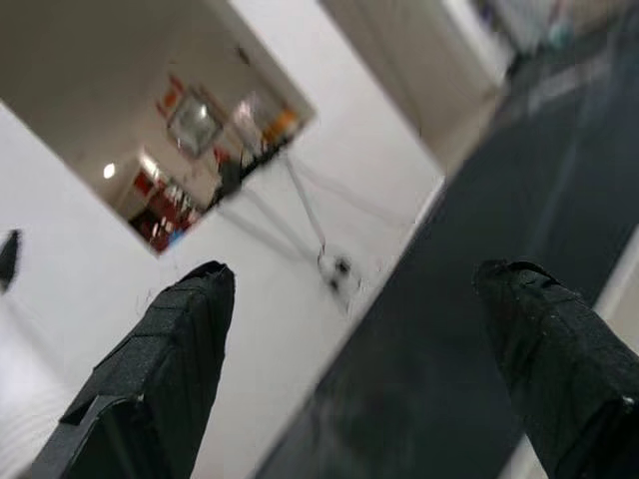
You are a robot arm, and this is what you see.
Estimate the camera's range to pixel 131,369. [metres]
Around 0.064 metres.
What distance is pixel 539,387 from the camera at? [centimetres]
About 7.6 centimetres.
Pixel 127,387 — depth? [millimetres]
The depth is 61 millimetres.
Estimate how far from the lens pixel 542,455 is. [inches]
Pixel 542,455 sits about 3.0 inches away.
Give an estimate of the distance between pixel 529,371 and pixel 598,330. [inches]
0.6 inches or so.
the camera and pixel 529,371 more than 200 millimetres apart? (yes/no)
No
